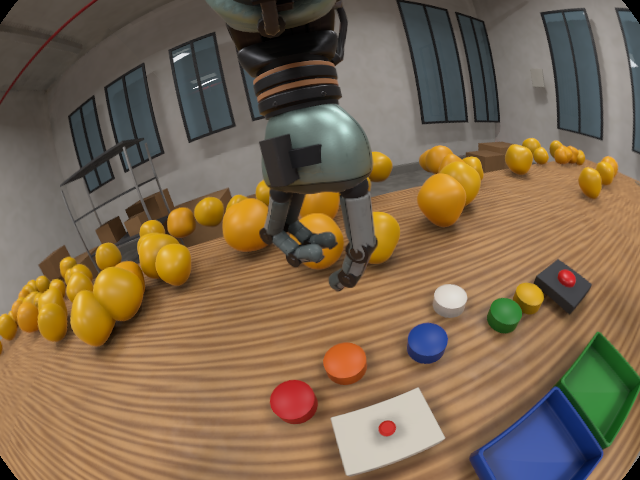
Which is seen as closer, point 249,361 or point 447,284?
point 249,361

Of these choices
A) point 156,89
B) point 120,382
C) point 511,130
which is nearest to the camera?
point 120,382

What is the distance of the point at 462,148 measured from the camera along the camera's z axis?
4.494 meters

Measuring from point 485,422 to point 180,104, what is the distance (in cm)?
440.7

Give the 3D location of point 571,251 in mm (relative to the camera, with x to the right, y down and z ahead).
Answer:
(786, 36, 418)

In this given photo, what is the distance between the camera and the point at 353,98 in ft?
12.078

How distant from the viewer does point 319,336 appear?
448 mm

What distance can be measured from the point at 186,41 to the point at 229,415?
16.297 ft

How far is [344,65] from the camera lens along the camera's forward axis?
336.3cm

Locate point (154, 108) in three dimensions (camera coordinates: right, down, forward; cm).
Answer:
(-300.3, -238.6, 299.1)

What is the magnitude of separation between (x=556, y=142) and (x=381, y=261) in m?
2.271

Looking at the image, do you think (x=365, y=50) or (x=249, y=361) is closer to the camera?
(x=249, y=361)

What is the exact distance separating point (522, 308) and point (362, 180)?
48.2cm

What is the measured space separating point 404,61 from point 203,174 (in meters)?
4.474

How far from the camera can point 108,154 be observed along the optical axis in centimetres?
176.1

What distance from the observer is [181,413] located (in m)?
0.304

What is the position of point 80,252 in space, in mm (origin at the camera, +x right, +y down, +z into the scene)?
(-5481, 286, 3289)

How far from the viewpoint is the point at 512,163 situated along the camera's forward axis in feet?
3.264

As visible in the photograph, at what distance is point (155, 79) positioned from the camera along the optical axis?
2740 mm

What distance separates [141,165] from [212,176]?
5.081 feet

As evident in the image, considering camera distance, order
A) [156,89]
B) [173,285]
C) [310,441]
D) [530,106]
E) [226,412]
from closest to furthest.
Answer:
[310,441] → [226,412] → [173,285] → [156,89] → [530,106]

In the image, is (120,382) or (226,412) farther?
(120,382)

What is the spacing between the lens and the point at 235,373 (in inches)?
15.37
